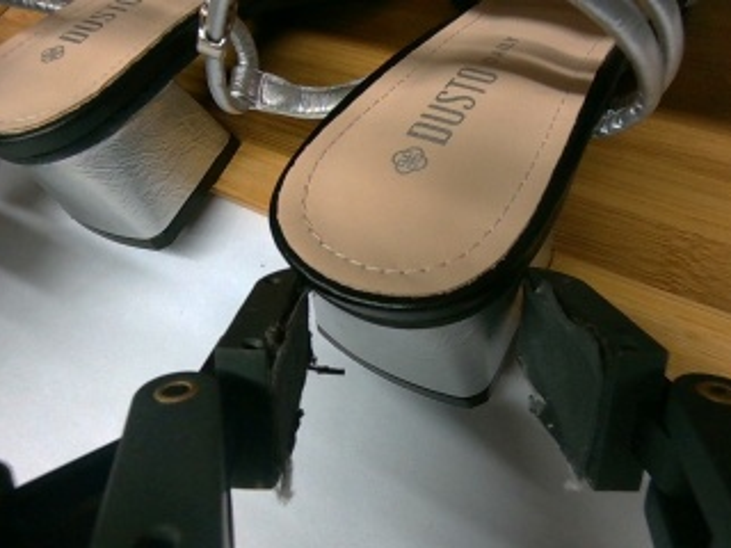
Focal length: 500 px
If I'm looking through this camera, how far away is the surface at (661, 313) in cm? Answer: 12.4
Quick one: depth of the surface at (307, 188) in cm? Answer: 9.7
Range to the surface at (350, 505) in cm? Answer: 13.0
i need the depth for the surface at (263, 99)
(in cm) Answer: 14.4
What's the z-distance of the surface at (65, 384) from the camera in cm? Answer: 16.3
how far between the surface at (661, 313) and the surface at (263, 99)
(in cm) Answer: 12.2
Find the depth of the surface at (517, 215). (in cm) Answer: 8.9
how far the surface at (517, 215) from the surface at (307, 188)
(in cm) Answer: 4.0
